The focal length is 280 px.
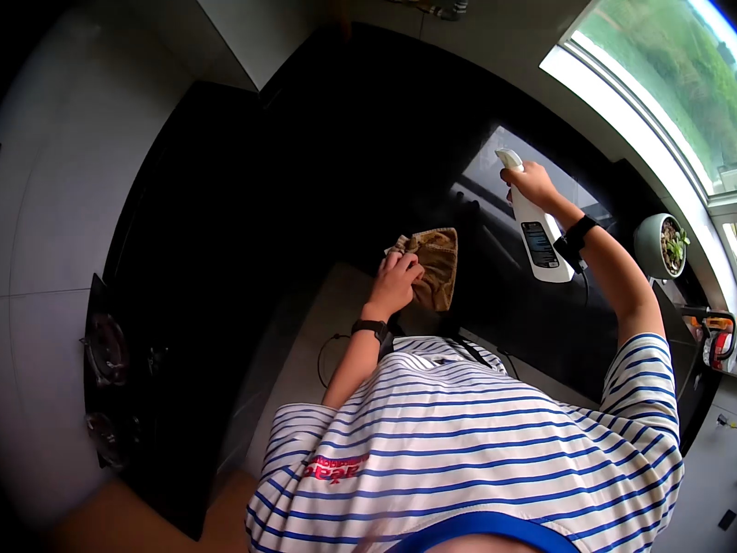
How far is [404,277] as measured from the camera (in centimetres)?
54.7

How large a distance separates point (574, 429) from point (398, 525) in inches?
6.94

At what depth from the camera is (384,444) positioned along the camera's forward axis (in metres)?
0.20

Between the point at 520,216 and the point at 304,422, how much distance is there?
0.47m

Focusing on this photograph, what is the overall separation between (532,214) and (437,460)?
1.369 ft

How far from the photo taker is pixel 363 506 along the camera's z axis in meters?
0.15

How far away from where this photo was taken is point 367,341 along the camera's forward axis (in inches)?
18.71

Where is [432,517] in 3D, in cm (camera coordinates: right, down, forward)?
(3.9, 15.8, 13.2)

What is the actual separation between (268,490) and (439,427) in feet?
0.54

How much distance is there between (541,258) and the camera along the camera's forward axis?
1.515 feet

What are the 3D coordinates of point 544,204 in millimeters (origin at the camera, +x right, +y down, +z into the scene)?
(282, -122, 387)

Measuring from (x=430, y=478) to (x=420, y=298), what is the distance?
1.441 feet

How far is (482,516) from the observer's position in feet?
0.40

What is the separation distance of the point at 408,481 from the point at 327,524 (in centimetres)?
6.9

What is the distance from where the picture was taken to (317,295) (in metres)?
1.24

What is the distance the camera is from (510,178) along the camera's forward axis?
41.0cm

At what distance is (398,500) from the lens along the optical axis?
5.96 inches

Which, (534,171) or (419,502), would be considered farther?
(534,171)

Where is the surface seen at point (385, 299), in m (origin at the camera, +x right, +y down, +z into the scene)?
(0.032, 0.044, 0.531)
